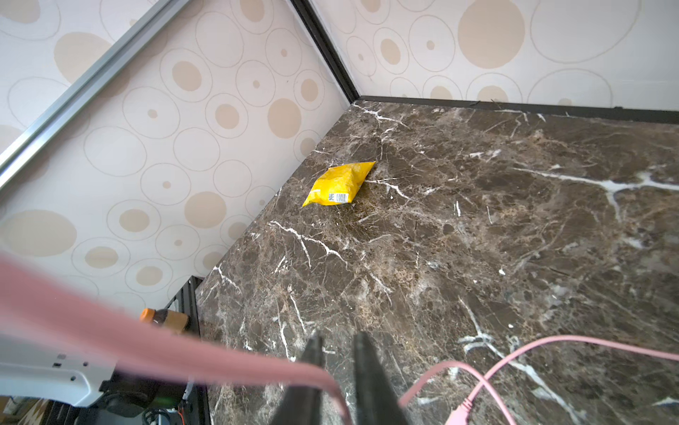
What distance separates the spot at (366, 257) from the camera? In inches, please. Roughly 16 inches
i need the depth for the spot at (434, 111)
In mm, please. Roughly 504 millimetres
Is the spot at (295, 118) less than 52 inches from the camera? Yes
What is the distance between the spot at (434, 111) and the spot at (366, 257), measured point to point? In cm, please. Roughly 33 centimetres
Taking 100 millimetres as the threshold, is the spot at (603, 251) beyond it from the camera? Yes
